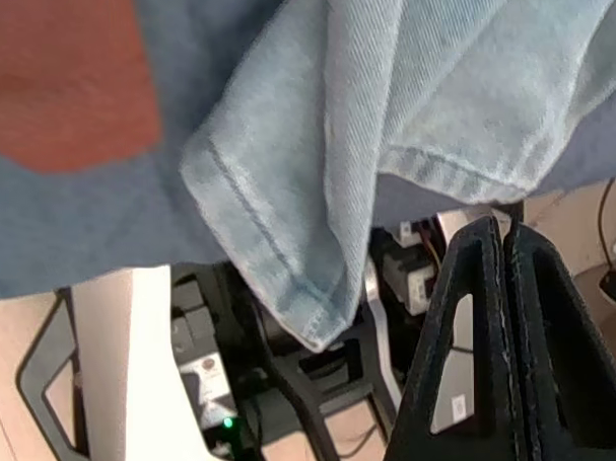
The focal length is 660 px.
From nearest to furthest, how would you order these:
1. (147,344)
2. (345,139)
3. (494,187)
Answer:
(345,139)
(494,187)
(147,344)

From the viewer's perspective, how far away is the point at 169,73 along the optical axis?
0.26m

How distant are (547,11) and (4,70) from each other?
208mm

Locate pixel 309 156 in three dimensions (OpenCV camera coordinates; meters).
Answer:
(0.002, -0.028, 0.259)

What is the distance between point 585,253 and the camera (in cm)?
124.6

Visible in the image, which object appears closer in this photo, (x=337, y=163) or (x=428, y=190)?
(x=337, y=163)

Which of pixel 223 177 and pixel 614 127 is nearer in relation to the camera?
pixel 223 177

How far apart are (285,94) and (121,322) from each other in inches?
20.20

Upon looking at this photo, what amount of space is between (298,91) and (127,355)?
0.54 m

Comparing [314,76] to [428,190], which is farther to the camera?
[428,190]

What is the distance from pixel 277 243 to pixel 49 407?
0.58m

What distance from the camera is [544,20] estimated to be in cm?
28.2

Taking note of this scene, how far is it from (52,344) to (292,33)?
22.55 inches

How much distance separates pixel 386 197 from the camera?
335mm

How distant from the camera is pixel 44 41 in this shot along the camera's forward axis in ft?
0.69

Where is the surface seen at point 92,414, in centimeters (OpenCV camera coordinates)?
(-22.6, 20.0, 76.0)

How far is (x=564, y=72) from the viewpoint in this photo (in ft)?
0.97

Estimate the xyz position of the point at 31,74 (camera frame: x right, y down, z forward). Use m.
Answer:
(-0.076, -0.044, 0.209)

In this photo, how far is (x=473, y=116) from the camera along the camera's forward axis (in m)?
0.30

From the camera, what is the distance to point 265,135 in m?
0.26

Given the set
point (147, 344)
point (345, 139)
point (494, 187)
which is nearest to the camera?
point (345, 139)

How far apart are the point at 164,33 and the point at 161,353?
0.53 metres

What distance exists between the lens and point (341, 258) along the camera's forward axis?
0.27m
